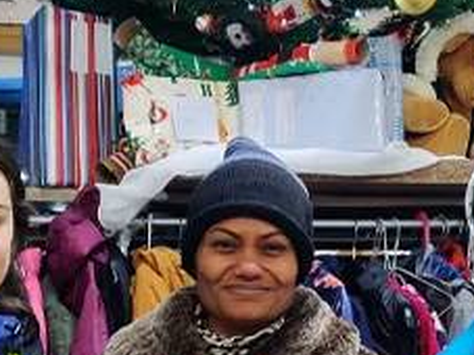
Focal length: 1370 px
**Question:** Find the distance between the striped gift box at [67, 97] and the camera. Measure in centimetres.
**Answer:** About 247.7 cm

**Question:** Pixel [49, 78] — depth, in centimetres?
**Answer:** About 246.9 cm

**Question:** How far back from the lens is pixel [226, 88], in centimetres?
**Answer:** About 256.5 cm

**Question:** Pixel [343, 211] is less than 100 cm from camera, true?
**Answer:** No

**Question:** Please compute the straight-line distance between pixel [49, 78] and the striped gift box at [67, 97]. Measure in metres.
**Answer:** About 0.047 m

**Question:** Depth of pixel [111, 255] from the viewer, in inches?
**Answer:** About 90.9 in

